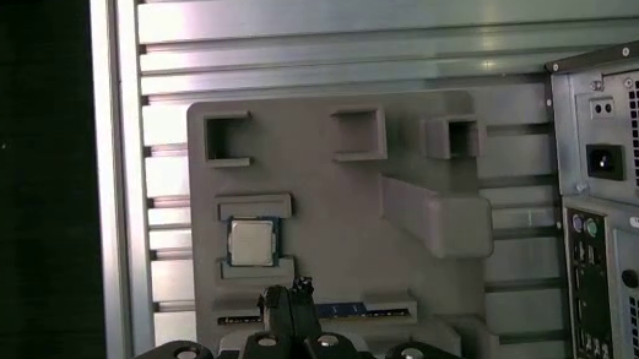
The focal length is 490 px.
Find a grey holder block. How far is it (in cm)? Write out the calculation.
Location: (451, 223)
Endpoints: (430, 250), (441, 195)
Apparent size = √((441 - 430)² + (250 - 195)²) = 56 px
True size ≈ 2.7 cm
Distance = focal length × true size / apparent size = 490 × 2.7 / 56 = 23.6 cm
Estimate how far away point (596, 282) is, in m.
0.33
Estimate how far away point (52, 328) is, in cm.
122.8
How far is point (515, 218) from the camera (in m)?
0.37
